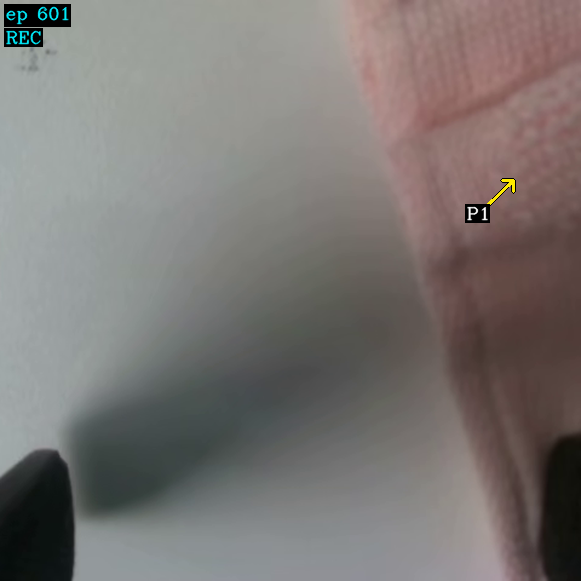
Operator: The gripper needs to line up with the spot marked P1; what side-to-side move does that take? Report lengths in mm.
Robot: 30 mm to the right
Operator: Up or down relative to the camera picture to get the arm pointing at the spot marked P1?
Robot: up
